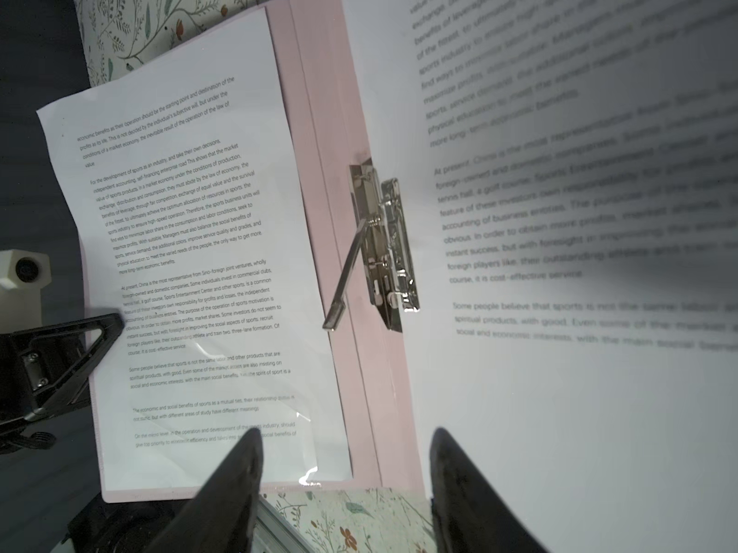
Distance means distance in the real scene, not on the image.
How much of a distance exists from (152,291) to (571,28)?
0.978ft

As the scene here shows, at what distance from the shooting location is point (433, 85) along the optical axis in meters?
0.151

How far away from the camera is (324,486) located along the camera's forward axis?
0.790 ft

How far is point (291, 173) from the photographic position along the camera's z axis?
0.209 meters

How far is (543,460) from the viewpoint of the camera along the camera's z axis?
0.157 meters

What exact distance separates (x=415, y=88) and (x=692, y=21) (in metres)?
0.095

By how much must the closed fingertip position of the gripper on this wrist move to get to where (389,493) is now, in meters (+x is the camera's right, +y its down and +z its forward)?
(0.021, 0.097, 0.132)

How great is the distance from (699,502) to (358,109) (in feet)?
0.711

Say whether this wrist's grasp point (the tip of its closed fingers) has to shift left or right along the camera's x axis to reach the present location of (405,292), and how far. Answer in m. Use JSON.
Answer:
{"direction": "right", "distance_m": 0.028}

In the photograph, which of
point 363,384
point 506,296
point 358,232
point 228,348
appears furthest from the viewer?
point 228,348

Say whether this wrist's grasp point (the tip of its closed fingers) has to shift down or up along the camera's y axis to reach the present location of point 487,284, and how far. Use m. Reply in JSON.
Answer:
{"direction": "up", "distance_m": 0.045}

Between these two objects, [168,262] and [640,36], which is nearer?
[640,36]

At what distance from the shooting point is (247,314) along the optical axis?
0.231 m

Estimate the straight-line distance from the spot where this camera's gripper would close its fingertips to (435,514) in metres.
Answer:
0.032

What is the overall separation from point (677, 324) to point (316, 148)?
18.8 cm

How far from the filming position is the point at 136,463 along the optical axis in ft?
0.835

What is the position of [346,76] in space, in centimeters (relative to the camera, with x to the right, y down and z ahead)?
(-1.4, -10.8, 17.5)

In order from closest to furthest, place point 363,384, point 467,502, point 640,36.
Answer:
point 467,502
point 640,36
point 363,384

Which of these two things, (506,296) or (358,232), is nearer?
(506,296)

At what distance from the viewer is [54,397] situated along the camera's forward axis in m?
0.226

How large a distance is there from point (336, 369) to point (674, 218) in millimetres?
189

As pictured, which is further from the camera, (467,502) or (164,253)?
(164,253)

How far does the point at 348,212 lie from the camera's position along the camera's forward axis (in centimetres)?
19.2

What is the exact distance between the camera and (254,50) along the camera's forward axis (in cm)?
20.7

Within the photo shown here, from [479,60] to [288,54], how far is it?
12.4 centimetres

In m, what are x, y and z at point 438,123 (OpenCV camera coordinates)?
(0.033, -0.070, 0.153)

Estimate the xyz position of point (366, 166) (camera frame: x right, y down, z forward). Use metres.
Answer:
(-0.002, -0.060, 0.180)
